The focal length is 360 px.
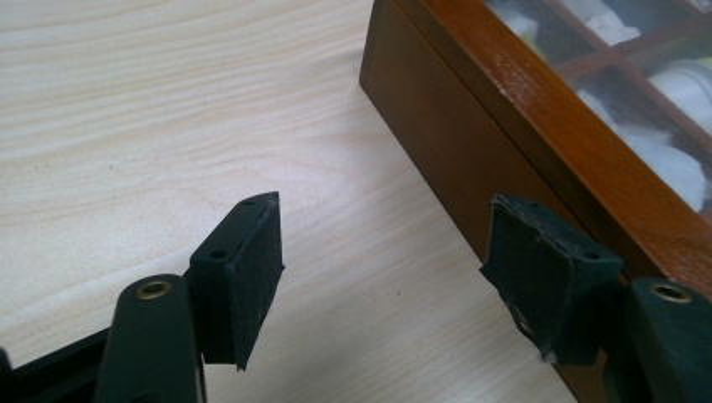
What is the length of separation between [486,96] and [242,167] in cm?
9.7

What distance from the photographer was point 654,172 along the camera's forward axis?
0.10 metres

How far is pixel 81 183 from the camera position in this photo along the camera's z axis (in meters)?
0.14

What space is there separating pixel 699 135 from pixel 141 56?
0.23 m

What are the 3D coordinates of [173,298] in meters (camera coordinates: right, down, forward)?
(-0.031, 0.017, 0.062)

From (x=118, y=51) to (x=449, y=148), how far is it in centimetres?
16.0

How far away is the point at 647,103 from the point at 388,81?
0.313 ft

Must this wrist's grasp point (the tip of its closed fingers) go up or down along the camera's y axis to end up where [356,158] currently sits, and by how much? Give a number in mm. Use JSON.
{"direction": "up", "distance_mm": 25}

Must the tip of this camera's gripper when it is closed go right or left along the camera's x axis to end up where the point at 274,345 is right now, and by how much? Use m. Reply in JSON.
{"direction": "left", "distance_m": 0.037}

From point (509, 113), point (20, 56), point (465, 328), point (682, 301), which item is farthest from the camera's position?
point (20, 56)

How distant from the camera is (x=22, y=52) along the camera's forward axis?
6.39 inches

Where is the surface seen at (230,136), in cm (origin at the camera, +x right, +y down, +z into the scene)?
(-5.3, -2.8, 15.7)

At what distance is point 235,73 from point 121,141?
6.0 cm

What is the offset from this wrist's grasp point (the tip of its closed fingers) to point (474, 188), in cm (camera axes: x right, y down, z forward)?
(3.4, -1.1, 2.2)

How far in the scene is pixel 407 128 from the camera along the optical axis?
158mm

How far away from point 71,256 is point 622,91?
0.20 m

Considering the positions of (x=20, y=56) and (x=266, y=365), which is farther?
(x=20, y=56)

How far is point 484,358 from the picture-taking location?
128 millimetres

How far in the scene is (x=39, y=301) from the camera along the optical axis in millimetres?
116

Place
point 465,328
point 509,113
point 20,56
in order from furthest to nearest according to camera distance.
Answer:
point 20,56 → point 465,328 → point 509,113

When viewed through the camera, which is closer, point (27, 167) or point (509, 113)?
point (509, 113)

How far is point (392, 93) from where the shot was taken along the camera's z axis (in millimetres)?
159

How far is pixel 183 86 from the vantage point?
0.17 metres

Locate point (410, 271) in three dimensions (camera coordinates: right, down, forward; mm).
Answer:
(22, 27, 140)

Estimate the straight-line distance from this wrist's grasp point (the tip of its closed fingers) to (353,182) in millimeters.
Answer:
46

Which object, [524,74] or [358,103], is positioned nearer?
[524,74]

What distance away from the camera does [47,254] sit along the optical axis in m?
0.12
